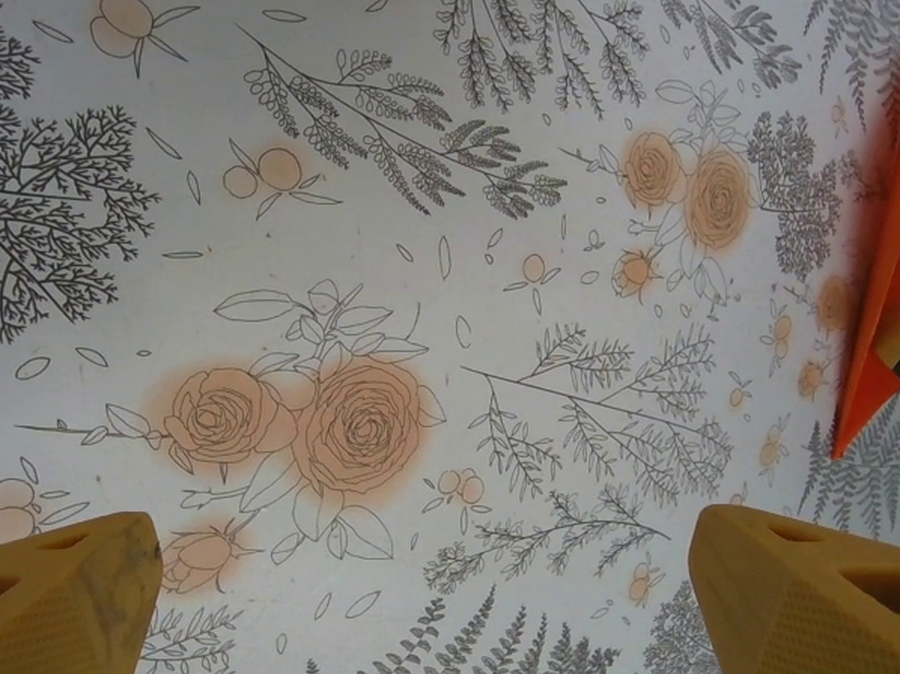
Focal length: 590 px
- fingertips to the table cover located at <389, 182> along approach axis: 10.2 centimeters
